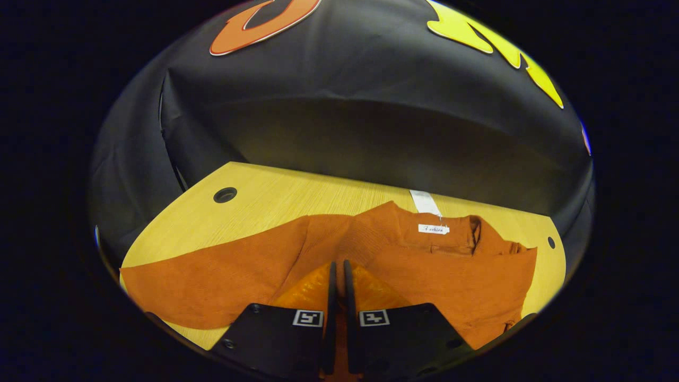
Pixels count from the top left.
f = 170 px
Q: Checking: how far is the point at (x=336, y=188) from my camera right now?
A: Roughly 0.327 meters.
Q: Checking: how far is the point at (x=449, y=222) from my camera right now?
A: Roughly 0.240 meters.
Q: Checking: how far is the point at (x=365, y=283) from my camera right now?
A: Roughly 0.103 meters.
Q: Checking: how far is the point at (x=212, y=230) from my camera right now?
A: Roughly 0.208 meters.
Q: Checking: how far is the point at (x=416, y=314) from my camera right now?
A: Roughly 0.057 meters.
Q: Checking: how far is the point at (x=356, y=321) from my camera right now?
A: Roughly 0.060 meters.
